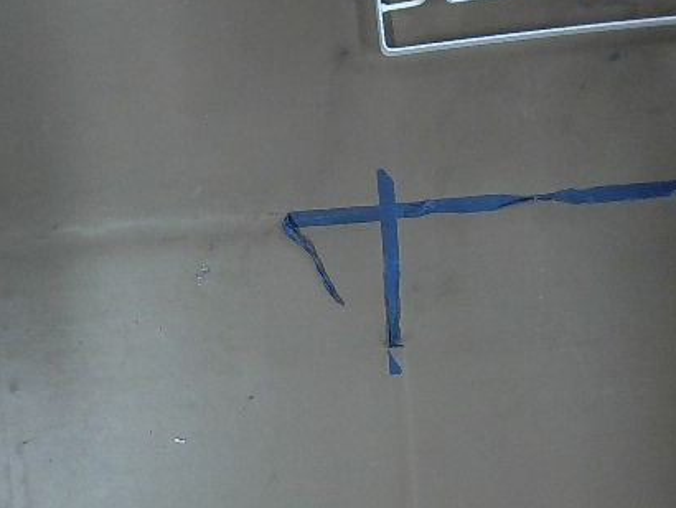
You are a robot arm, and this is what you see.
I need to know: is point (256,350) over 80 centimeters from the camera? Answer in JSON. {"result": false}
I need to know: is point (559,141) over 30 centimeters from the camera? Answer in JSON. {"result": true}
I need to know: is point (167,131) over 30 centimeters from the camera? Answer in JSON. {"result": true}
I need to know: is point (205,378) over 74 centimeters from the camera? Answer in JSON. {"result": false}
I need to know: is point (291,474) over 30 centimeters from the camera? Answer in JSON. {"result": true}
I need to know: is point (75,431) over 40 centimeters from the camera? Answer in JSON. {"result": true}
